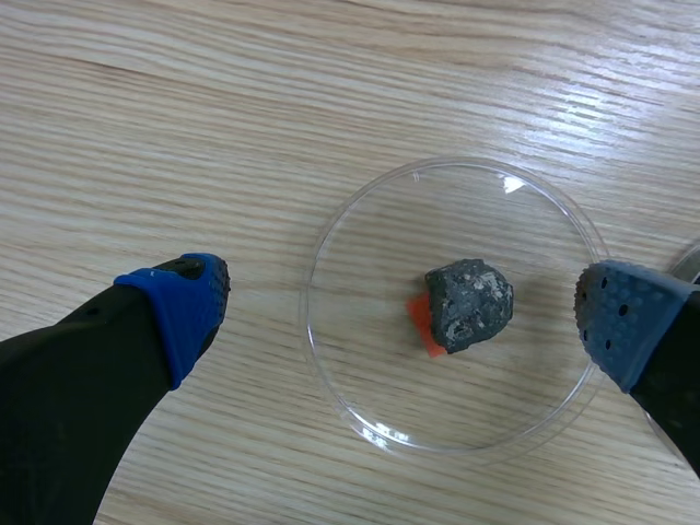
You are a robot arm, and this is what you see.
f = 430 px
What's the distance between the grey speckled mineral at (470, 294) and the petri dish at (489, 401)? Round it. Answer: 4 centimeters
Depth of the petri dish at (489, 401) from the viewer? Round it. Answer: 14 centimeters
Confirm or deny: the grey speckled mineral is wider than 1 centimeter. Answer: Yes
